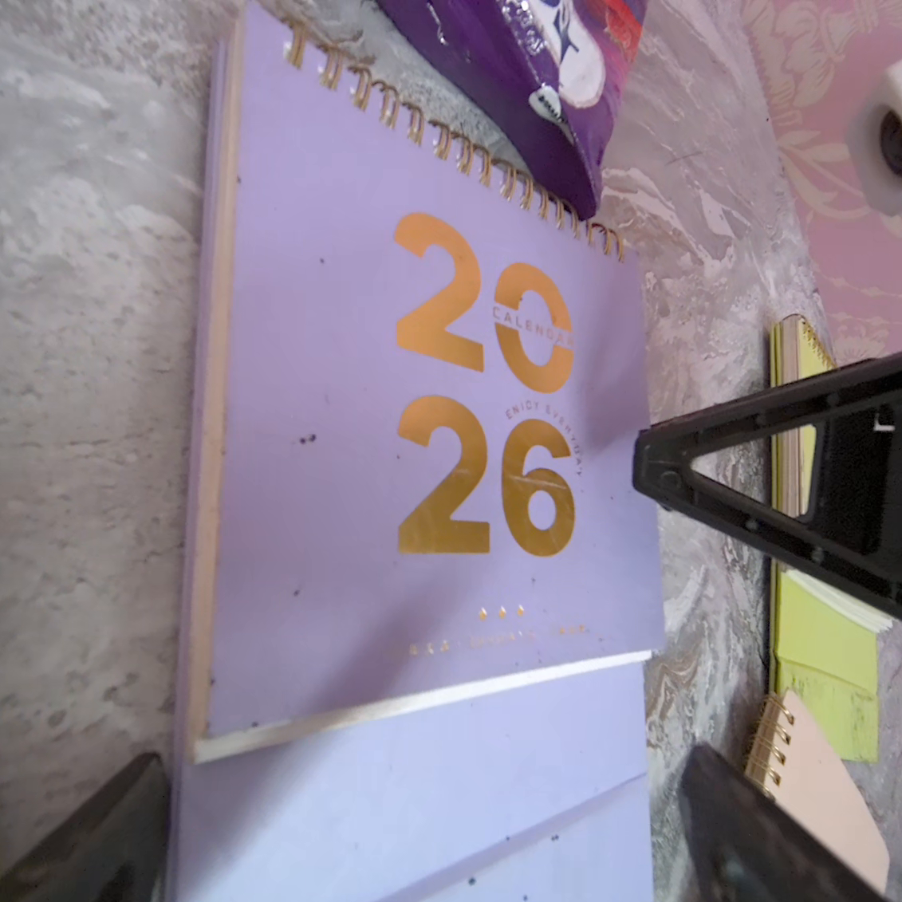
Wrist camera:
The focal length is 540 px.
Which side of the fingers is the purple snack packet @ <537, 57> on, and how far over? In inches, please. right by 1.2
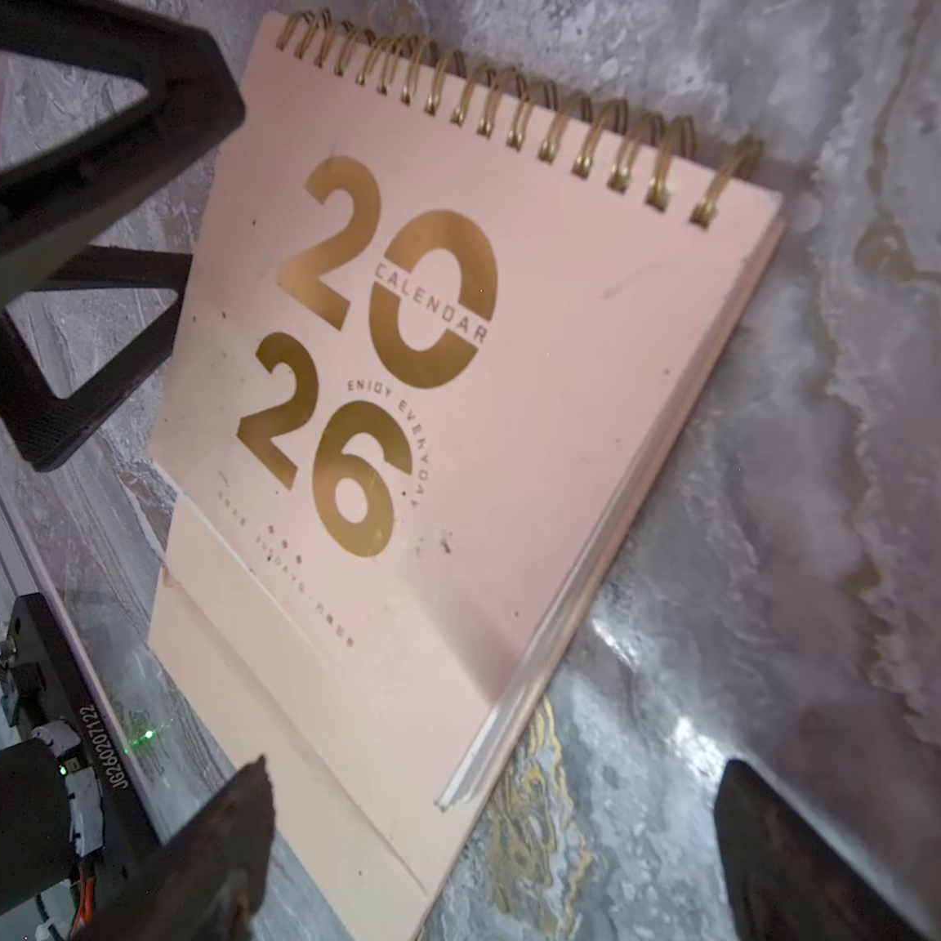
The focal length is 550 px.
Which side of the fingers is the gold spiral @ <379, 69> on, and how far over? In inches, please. left by 1.1
